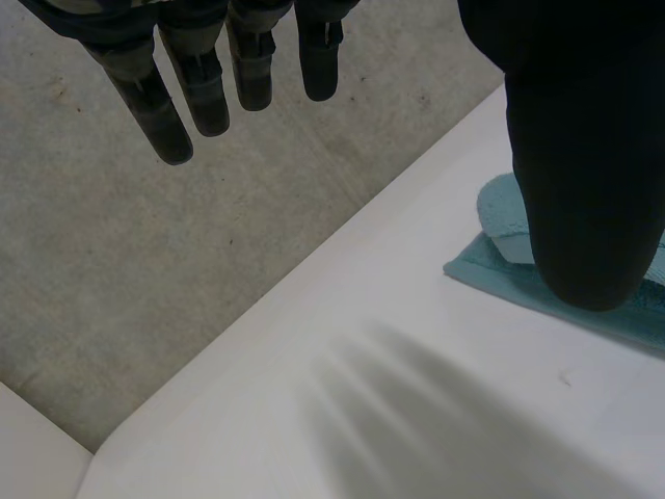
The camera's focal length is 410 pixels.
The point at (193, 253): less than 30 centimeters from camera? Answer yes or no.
No
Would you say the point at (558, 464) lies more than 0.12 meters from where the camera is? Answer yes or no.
Yes
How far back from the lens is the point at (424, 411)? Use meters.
The camera is 0.263 meters from the point at (424, 411).
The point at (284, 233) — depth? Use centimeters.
Close to 66.6 centimeters.
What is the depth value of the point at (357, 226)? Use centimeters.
It's 63.5 centimeters away.
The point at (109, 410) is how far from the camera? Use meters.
0.602 meters or so.
